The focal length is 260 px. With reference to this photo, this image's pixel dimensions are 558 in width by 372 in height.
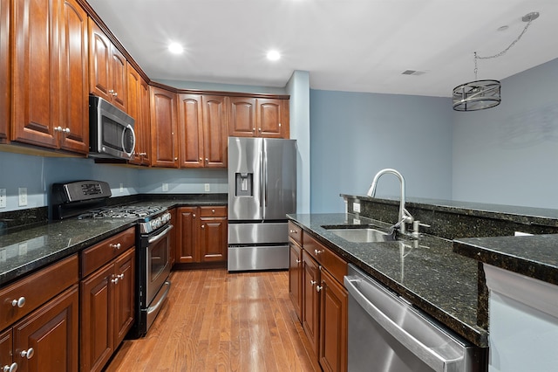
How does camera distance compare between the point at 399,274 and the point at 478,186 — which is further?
the point at 478,186

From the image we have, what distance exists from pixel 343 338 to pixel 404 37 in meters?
2.98

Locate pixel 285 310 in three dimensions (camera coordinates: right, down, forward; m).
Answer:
(0.06, 1.15, 2.43)

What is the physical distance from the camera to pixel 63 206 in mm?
2006

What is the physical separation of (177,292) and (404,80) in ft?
13.9

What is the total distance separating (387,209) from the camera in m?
1.94

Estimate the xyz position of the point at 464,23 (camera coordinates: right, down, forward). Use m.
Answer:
(1.81, -1.59, 2.55)

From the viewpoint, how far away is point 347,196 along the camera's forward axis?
2545 mm

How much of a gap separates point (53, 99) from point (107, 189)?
1275 mm

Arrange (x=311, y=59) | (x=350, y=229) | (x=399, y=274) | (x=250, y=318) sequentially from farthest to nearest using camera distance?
1. (x=311, y=59)
2. (x=250, y=318)
3. (x=350, y=229)
4. (x=399, y=274)

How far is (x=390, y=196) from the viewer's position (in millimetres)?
2223

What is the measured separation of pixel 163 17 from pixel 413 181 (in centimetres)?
441

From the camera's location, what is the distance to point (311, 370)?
1.66m

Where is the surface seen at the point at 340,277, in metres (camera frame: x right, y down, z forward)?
(0.29, 0.43, 1.24)

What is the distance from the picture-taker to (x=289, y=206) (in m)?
3.47

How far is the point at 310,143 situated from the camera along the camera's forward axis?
4309 mm

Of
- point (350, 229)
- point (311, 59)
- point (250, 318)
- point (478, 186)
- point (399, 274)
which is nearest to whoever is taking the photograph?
point (399, 274)

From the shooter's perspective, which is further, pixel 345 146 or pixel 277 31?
pixel 345 146

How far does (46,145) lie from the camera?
1.50m

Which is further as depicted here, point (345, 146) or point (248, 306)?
point (345, 146)

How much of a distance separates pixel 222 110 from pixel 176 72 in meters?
0.78

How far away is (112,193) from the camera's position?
300cm

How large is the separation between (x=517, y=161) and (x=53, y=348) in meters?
5.24
